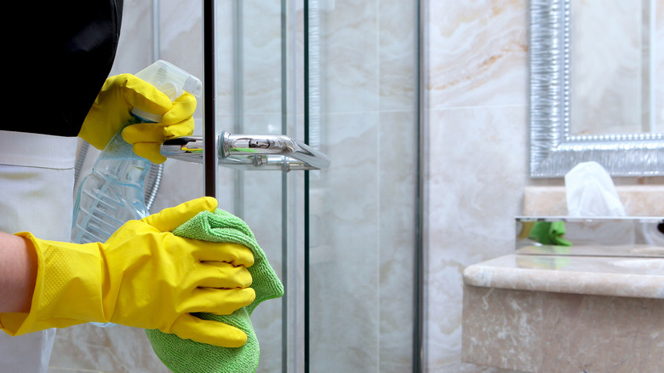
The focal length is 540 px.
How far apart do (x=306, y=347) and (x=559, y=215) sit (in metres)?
0.77

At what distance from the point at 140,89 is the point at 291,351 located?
336mm

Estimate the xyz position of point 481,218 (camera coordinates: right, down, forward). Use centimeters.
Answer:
(35, 7, 128)

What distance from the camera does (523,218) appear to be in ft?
3.98

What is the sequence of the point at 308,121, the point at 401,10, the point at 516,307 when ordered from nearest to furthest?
1. the point at 308,121
2. the point at 516,307
3. the point at 401,10

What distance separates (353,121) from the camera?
0.90 m

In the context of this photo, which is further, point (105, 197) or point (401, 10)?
point (401, 10)

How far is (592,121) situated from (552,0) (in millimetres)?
286

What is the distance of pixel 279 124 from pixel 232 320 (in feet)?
0.81

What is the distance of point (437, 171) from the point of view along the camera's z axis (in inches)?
51.8

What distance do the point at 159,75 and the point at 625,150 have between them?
103 cm

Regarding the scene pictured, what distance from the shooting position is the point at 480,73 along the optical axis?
127cm

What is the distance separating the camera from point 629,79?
118cm

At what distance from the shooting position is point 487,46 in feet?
4.16

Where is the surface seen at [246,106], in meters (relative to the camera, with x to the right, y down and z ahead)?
(-0.09, -0.09, 0.59)

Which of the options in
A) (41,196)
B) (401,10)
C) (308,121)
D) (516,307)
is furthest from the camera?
(401,10)

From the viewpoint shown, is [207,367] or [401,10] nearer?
[207,367]

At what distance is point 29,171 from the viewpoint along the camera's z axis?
49 centimetres

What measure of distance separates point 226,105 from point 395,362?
0.80 m

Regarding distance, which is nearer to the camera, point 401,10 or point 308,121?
point 308,121

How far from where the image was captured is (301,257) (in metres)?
0.67

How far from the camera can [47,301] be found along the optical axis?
374 mm

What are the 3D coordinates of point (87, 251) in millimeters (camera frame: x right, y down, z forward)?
(-182, 48, 404)
